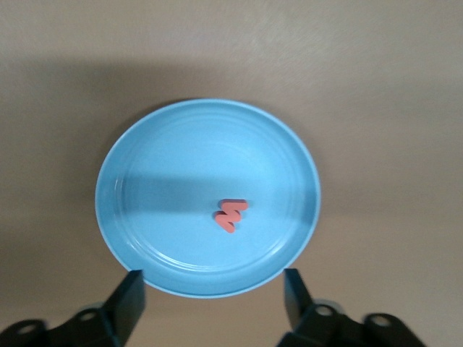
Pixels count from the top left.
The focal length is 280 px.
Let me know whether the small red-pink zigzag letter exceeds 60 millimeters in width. no
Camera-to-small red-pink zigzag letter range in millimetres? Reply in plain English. I'd estimate 264 millimeters.
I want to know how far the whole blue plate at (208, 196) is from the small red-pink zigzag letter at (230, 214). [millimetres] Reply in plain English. Just about 26 millimeters.
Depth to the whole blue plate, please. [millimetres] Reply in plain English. The camera is 260 millimeters from the whole blue plate.
